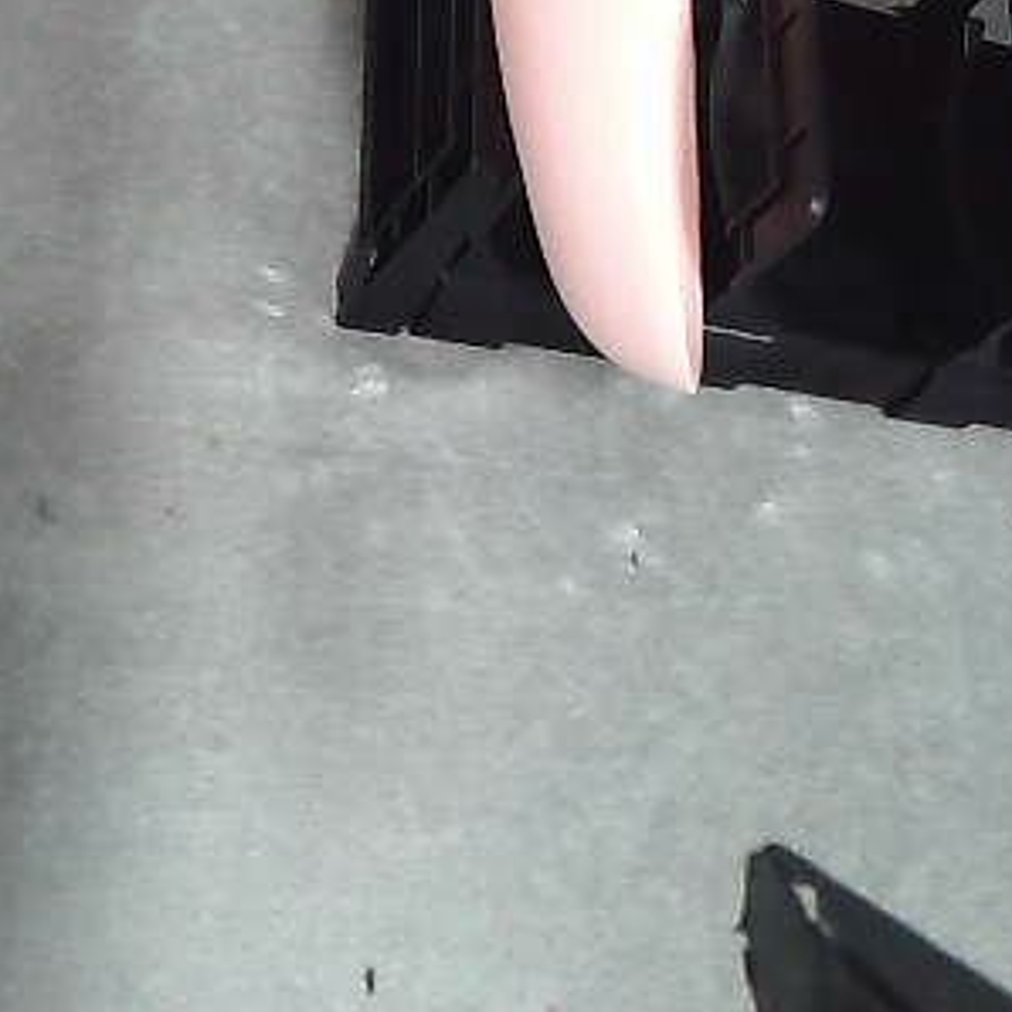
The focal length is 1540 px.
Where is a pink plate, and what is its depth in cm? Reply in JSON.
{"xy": [585, 35], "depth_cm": 25.5}
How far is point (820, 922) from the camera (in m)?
0.106
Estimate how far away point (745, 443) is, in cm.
39.9
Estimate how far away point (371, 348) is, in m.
0.371
